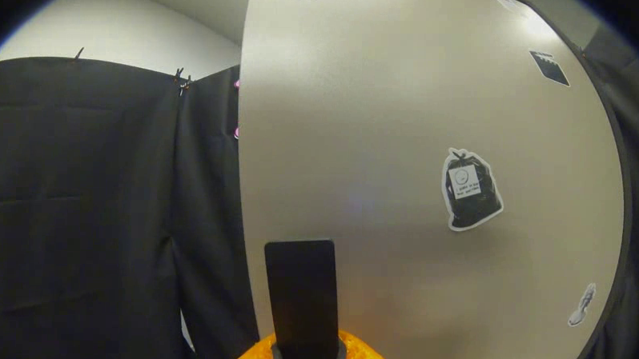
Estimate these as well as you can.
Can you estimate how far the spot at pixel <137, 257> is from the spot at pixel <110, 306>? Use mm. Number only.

202

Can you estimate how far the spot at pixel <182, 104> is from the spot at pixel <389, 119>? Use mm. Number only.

1027

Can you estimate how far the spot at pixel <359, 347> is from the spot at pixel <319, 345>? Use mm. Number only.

20

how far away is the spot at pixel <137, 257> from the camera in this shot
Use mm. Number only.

600

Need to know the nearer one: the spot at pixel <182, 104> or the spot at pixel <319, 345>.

spot at pixel <319, 345>

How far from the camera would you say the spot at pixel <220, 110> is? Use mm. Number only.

951

